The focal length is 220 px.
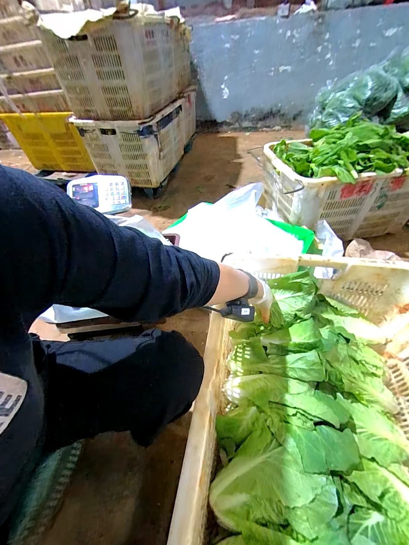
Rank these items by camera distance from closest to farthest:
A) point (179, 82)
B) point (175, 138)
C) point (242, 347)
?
point (242, 347), point (175, 138), point (179, 82)

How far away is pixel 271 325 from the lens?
0.558 meters

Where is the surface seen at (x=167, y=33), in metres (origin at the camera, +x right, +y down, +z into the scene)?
(-0.197, -1.279, 1.171)

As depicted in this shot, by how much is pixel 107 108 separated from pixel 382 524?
1.664 meters

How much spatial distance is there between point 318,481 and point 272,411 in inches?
4.73

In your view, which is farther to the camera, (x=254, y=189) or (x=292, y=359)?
(x=254, y=189)

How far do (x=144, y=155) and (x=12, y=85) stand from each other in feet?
2.844

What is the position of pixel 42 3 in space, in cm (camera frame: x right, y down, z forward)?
(-74.7, -123.6, 100.8)

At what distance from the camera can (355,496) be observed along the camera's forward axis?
39.9cm

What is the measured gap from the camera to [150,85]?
118.4 cm

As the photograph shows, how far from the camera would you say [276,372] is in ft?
1.657

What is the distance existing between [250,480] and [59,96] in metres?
1.862

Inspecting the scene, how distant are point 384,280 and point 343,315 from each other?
0.132 m

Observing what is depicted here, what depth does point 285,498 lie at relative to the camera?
0.360m

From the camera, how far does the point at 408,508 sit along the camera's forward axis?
1.271 feet

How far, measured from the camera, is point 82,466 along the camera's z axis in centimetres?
55.6

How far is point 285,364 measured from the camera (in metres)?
0.499

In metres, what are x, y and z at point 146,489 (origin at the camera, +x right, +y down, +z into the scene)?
(-0.143, 0.532, 0.537)

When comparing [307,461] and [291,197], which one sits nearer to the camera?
[307,461]

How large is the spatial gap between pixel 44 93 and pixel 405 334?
1958mm

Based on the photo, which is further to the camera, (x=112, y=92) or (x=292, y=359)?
(x=112, y=92)

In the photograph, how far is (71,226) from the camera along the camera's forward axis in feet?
0.598

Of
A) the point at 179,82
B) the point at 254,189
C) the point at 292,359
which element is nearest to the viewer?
the point at 292,359
